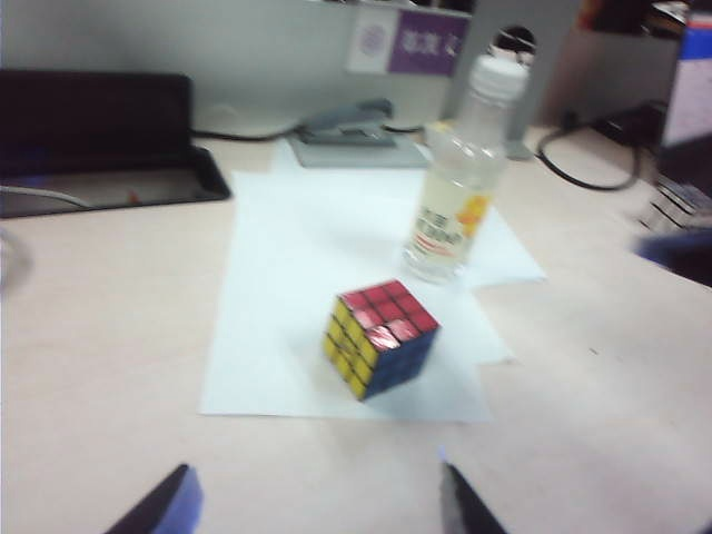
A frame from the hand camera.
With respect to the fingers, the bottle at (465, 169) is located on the right.
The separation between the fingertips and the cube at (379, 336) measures 25 cm.
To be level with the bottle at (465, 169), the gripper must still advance 35 cm.
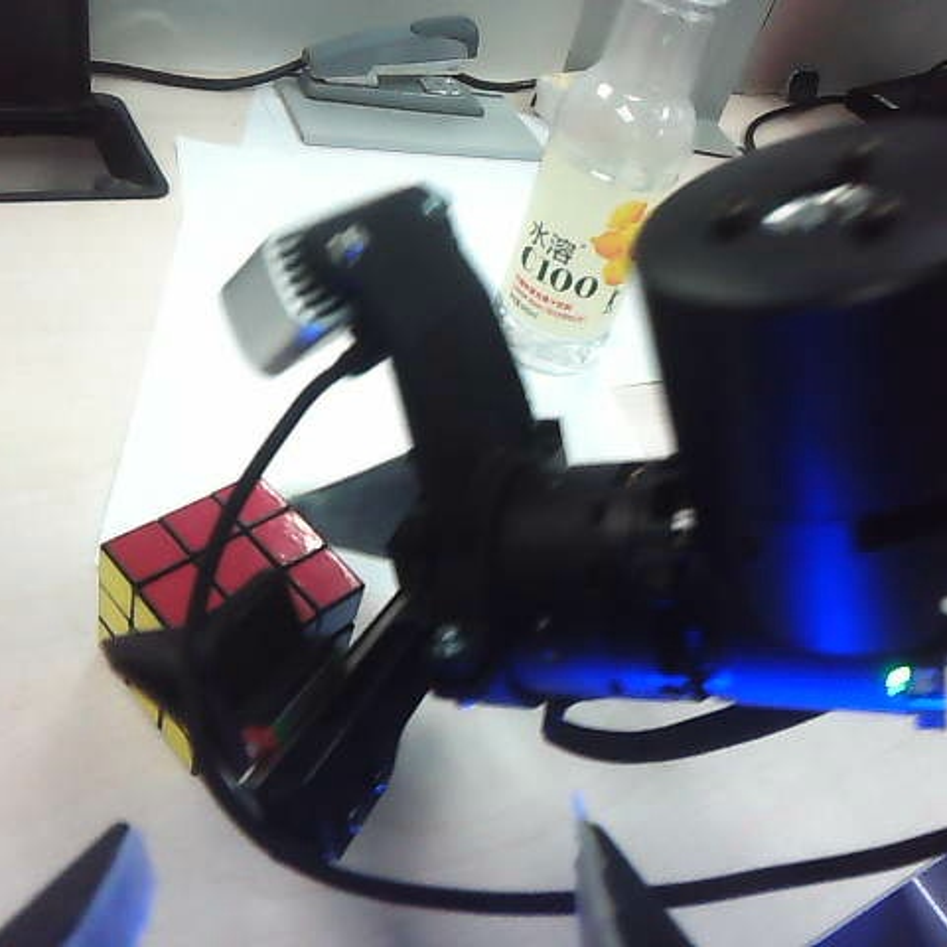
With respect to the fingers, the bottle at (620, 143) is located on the right.
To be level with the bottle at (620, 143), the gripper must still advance 35 cm.
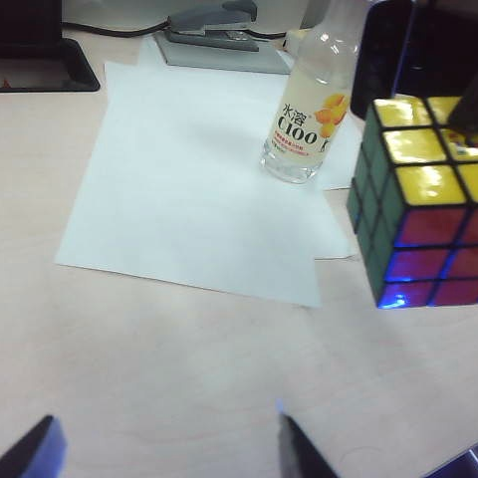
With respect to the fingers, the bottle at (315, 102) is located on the right.
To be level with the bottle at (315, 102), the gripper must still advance 35 cm.
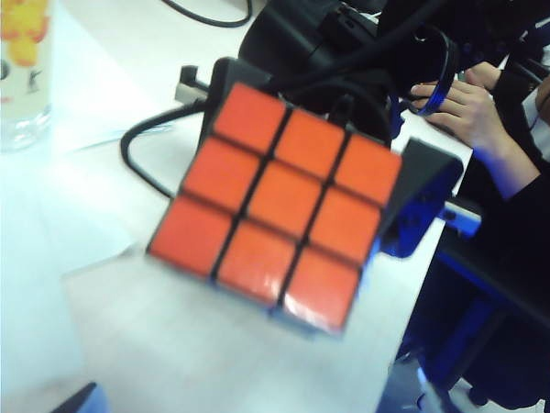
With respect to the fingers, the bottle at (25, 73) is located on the left.
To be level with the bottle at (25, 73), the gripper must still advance 18 cm.
